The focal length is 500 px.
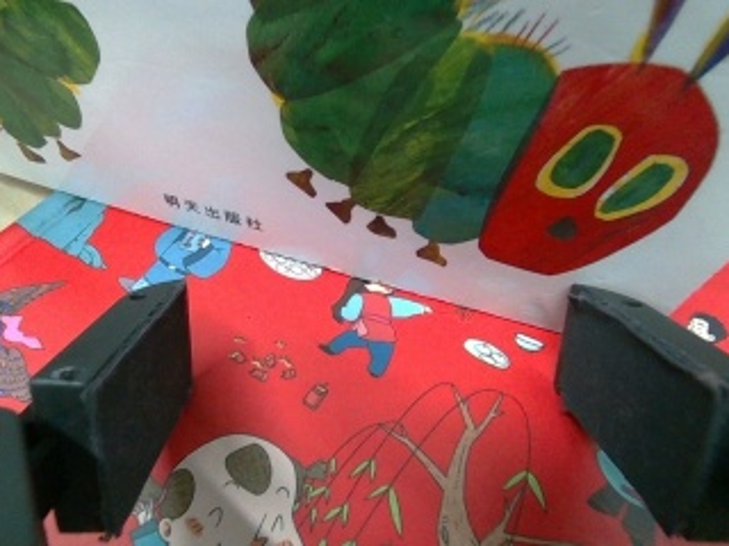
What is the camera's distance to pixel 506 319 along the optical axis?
4.46 inches

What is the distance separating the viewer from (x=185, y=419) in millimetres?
95

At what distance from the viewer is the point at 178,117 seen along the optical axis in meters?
0.092

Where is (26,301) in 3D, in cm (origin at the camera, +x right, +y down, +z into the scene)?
(-7.7, 0.6, 10.7)

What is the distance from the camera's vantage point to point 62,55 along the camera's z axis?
8.9cm

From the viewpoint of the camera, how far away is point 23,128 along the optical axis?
4.35 inches

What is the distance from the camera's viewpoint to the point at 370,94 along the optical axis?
77 mm

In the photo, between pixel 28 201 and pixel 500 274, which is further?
pixel 28 201

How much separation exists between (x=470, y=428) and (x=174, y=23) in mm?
90

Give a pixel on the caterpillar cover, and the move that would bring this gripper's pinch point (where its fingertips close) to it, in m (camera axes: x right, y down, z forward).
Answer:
(390,137), offset (0.004, -0.029, -0.030)

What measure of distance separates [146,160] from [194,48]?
3.4 centimetres

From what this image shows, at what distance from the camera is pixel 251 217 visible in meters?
0.110

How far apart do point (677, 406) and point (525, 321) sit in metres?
0.049

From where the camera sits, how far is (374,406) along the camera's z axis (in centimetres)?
9.9

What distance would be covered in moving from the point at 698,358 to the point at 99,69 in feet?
0.348

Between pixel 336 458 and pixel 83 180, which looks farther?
pixel 83 180

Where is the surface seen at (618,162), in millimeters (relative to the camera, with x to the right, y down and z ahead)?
(38, -16, 77)
